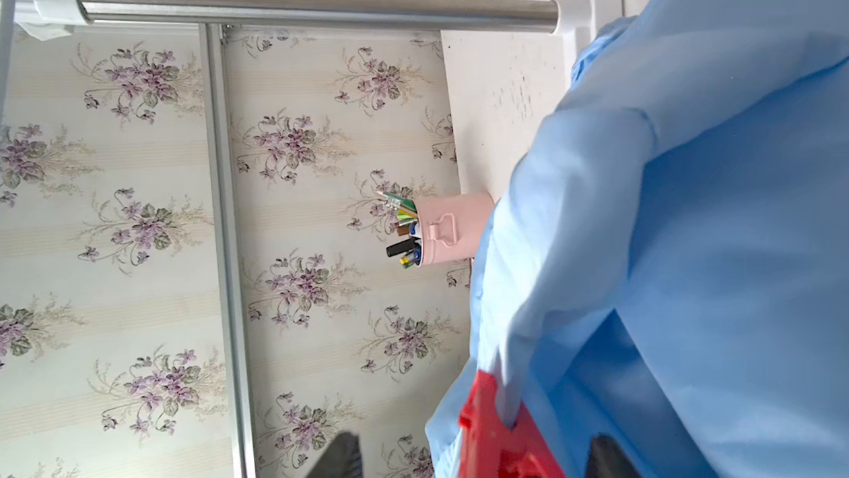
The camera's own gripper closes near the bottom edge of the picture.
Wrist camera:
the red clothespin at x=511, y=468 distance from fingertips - 9 mm.
